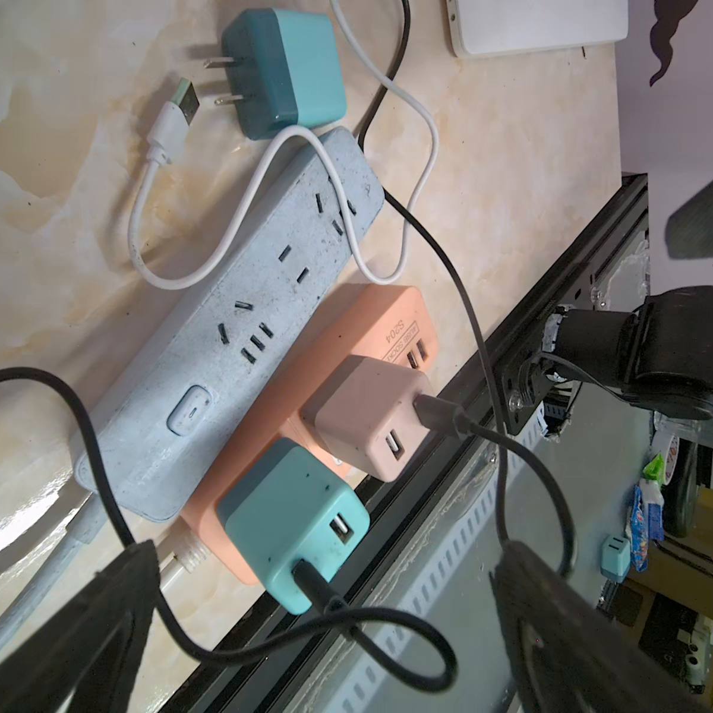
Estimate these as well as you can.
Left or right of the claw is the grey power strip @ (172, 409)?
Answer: Left
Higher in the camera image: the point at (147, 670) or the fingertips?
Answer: The fingertips
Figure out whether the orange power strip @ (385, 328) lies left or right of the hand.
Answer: Right
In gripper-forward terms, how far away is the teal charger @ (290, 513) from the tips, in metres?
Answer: 0.036 m
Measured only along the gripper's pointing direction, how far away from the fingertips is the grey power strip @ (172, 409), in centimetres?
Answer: 5.9 cm
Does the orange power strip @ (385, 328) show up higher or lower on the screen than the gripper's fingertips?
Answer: Higher
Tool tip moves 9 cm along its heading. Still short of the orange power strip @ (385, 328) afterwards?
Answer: Yep
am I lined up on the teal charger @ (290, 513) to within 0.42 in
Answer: Nope
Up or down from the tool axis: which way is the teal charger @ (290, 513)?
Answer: Down
